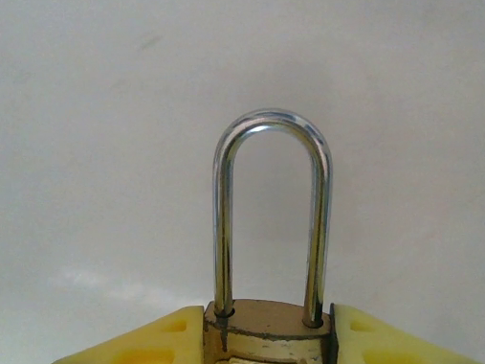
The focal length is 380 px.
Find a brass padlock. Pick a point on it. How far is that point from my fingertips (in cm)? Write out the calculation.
Where the fingertips would meet: at (269, 329), depth ~ 9.4 cm
Brass padlock: at (264, 347), depth ~ 7.6 cm
Ahead = object depth - fingertip depth = 7.6 - 9.4 = -1.8 cm
Right of the fingertips ~ -0.1 cm
Down from the fingertips ~ -0.3 cm
Total distance = sqrt(ahead**2 + right**2 + down**2) = sqrt((-1.8)**2 + (-0.1)**2 + (-0.3)**2) = 1.8 cm
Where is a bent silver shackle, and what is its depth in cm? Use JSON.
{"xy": [252, 123], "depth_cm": 7.4}
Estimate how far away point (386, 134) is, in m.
0.122
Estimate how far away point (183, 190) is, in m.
0.131
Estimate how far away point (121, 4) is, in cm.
11.6
